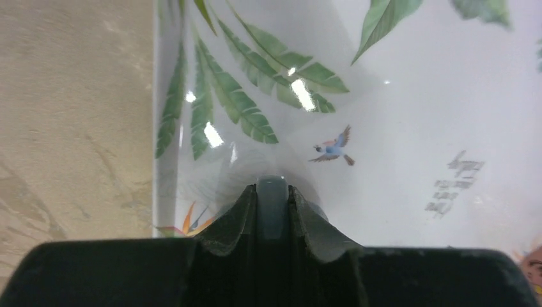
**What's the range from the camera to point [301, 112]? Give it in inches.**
7

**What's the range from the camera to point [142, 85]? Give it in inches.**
6

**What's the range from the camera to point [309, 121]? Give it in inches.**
7

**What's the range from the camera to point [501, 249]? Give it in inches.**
10

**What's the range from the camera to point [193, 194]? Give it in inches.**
8

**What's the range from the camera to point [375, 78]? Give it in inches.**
6

